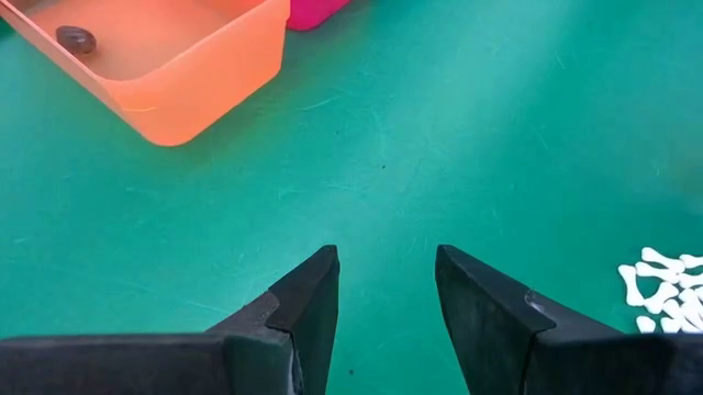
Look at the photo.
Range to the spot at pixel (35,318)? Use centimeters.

About 17.6cm

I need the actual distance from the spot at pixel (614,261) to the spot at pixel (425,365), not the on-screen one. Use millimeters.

About 145mm

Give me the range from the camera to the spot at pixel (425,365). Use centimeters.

About 18.7cm

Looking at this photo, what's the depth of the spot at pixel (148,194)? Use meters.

About 0.212m

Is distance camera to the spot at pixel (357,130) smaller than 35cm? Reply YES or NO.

YES

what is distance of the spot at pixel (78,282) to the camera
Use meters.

About 0.186m

